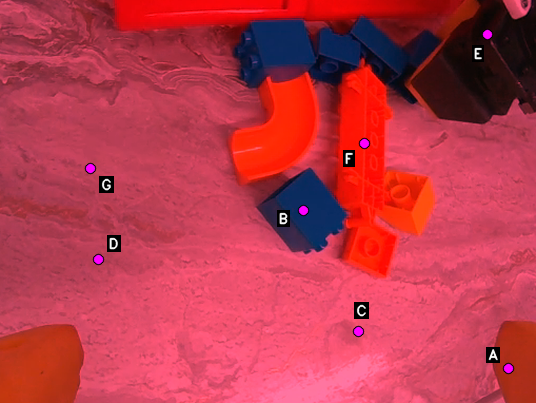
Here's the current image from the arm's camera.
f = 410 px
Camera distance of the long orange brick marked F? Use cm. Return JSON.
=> {"answer_cm": 26.5}
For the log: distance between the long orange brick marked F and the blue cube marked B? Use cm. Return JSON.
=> {"answer_cm": 6.3}
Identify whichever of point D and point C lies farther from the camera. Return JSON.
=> {"answer": "point C"}
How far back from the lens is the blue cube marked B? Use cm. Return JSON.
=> {"answer_cm": 24.4}
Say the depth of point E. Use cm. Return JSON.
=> {"answer_cm": 22.3}
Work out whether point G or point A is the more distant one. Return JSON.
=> {"answer": "point G"}
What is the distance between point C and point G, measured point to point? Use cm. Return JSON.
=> {"answer_cm": 19.7}
